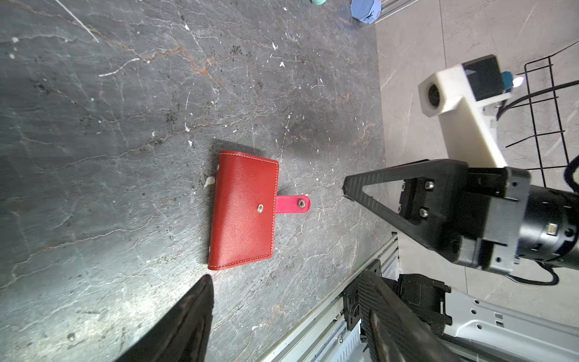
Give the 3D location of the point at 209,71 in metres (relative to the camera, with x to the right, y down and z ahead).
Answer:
(-0.083, -0.098, 0.212)

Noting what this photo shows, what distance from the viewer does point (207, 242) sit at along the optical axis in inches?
7.83

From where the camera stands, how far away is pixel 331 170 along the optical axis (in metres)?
0.392

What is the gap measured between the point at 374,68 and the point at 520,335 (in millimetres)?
638

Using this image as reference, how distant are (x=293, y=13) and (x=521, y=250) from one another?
0.388 m

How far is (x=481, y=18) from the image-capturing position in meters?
0.562

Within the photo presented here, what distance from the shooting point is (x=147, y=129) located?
0.546ft

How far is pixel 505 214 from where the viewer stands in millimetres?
126

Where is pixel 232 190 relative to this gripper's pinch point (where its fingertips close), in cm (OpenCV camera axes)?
(-5.4, -3.4, 10.4)

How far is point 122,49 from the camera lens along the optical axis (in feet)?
0.517

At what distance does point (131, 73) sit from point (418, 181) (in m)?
0.248

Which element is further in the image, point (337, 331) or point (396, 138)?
point (396, 138)

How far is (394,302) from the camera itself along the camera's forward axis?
0.239 ft

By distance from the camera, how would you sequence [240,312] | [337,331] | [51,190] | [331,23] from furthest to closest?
[331,23]
[337,331]
[240,312]
[51,190]

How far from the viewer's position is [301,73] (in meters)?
0.339

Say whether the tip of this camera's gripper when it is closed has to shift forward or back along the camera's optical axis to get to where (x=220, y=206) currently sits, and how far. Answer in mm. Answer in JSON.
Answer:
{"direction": "forward", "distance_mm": 99}

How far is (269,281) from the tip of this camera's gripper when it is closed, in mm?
179

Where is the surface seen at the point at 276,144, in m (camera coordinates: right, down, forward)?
(-0.017, -0.035, 0.281)

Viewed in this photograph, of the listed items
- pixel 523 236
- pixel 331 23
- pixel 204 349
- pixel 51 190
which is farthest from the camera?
pixel 331 23

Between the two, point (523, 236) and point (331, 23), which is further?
point (331, 23)

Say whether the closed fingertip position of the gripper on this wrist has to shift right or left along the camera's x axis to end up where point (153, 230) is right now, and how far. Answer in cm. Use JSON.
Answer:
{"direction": "left", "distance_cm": 10.9}

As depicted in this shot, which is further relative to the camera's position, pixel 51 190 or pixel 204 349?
pixel 51 190

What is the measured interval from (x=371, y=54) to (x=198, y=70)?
2.001 feet

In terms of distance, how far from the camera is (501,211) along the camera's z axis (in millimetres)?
127

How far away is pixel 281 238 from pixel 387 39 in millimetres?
773

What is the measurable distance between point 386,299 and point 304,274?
25.3 cm

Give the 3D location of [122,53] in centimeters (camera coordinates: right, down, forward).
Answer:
(-13.0, -8.6, 15.7)
